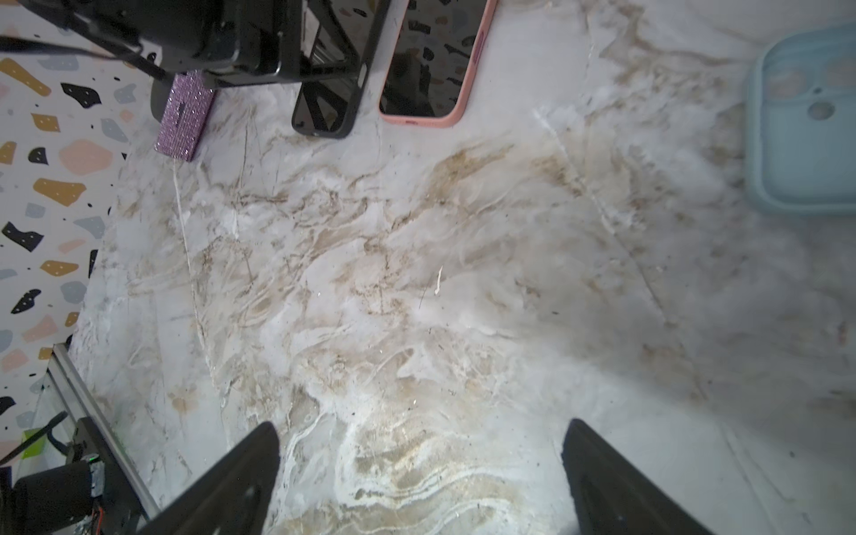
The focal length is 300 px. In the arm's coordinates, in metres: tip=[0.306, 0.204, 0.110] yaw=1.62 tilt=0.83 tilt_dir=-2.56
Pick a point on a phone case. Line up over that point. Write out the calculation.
Phone case: at (399, 119)
Going straight down, the gripper lands at: (497, 389)
Error right in the image ≈ -0.059 m
Error up in the image ≈ 0.179 m
Image right, in the arm's axes = (cos(yaw), sin(yaw)) = (cos(1.62), sin(1.62)) = (-0.049, 0.999)
Image up, in the arm's axes = (-sin(yaw), cos(yaw)) = (-0.999, -0.049)
Move = error right * image right + error up * image up = -0.059 * (-0.049, 0.999) + 0.179 * (-0.999, -0.049) = (-0.176, -0.068) m
Target = tip + move = (0.306, 0.204) + (-0.176, -0.068) = (0.130, 0.136) m
Length of the move = sqrt((-0.176)^2 + (-0.068)^2) = 0.189 m
Lined up already (within 0.02 m)? 0.189 >= 0.02, so no
